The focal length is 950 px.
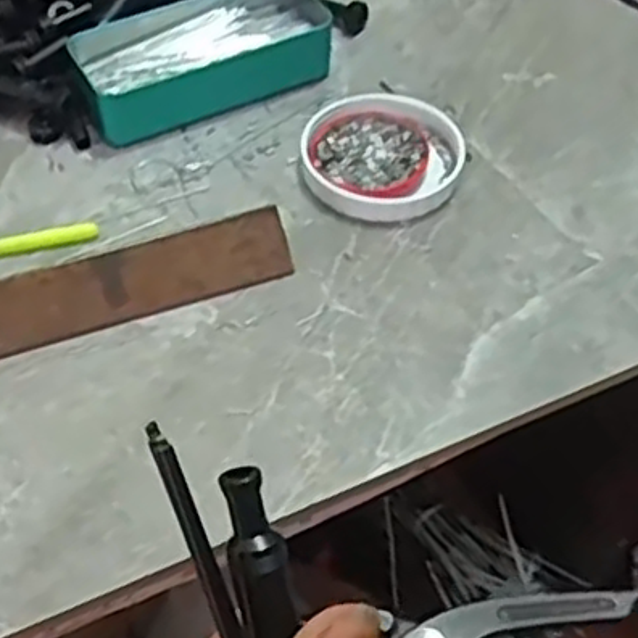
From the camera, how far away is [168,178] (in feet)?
1.824

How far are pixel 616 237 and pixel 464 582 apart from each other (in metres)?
0.764

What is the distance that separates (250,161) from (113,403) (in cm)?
18.8

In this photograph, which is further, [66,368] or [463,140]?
[463,140]

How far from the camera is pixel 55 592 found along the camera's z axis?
1.273 ft

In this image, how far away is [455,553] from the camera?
1.222 metres

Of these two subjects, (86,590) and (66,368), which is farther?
(66,368)

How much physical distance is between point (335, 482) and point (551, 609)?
0.461 feet

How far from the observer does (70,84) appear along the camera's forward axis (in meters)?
0.579

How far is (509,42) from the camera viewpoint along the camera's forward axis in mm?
644

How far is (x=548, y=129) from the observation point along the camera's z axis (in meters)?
0.598

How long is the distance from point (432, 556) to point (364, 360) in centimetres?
83.2

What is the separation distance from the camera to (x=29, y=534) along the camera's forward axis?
0.403m

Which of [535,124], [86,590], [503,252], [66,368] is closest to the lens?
[86,590]

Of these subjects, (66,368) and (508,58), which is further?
(508,58)

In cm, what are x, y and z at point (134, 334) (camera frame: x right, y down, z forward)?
(-9.4, 0.8, 47.7)

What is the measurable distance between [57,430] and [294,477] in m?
0.114

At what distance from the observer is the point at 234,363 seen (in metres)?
0.469

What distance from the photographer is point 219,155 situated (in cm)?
57.2

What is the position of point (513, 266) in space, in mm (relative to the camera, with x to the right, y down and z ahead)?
(102, -27, 520)

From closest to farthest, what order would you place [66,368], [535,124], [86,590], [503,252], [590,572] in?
1. [86,590]
2. [66,368]
3. [503,252]
4. [535,124]
5. [590,572]

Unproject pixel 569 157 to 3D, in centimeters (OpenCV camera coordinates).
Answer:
(14.5, -9.3, 58.2)

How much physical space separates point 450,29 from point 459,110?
8.4 cm
